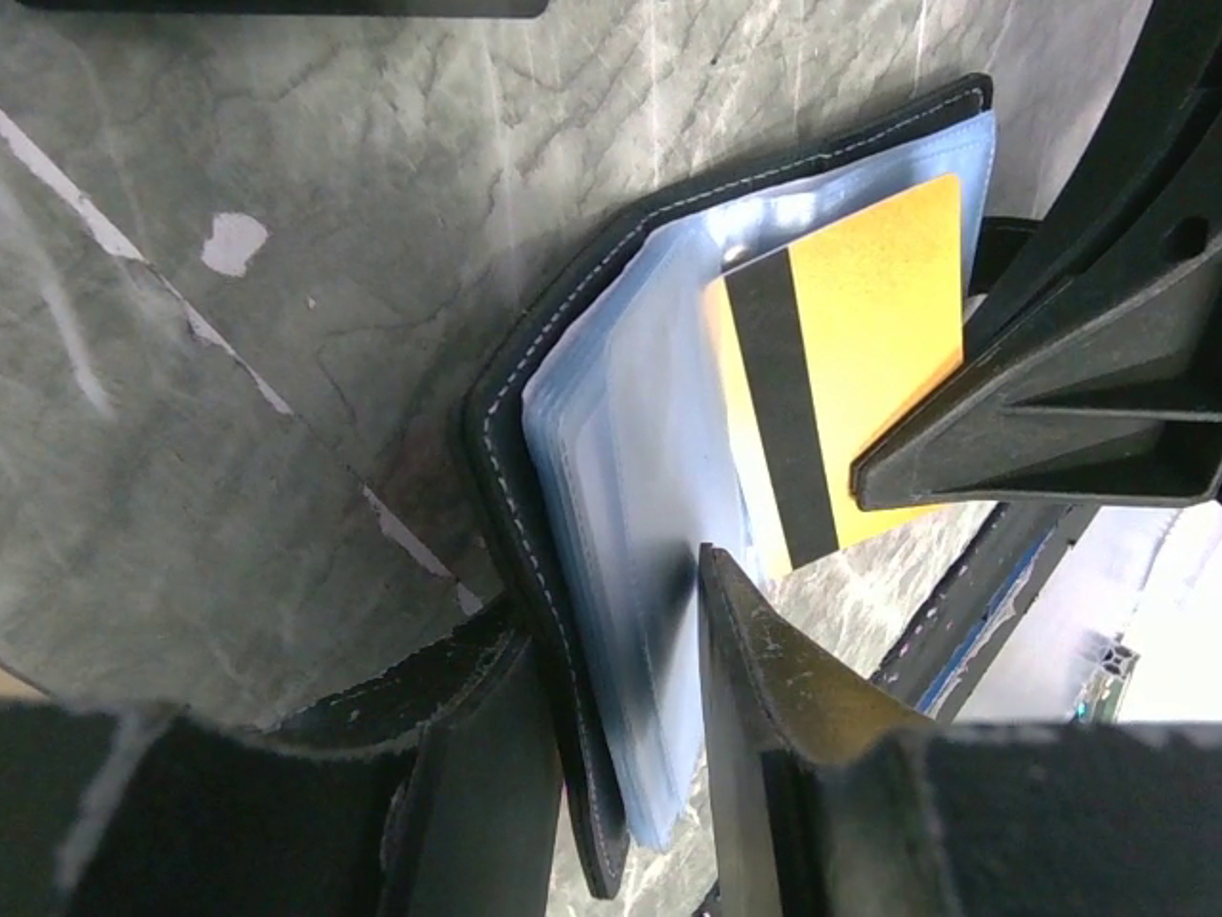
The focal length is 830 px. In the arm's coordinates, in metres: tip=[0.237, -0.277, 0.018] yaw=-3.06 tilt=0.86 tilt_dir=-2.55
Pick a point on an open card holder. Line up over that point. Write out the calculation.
Open card holder: at (520, 402)
Spot straight below the gripper: (636, 560)
Offset right in the image: about -0.029 m
Offset up in the image: about 0.045 m
Image right, in the arm's axes = (cos(yaw), sin(yaw)) = (cos(-3.06), sin(-3.06)) = (-0.997, -0.082)
Image up, in the arm's axes = (-sin(yaw), cos(yaw)) = (0.082, -0.997)
Move = offset right * image right + offset up * image up = -0.029 * (-0.997, -0.082) + 0.045 * (0.082, -0.997) = (0.033, -0.042) m
Goal = tip + move = (0.237, -0.277) + (0.033, -0.042) = (0.270, -0.319) m
Length of the move = sqrt(0.033^2 + (-0.042)^2) = 0.053 m
Lined up before the move (within 0.02 m)? 0.053 >= 0.02, so no
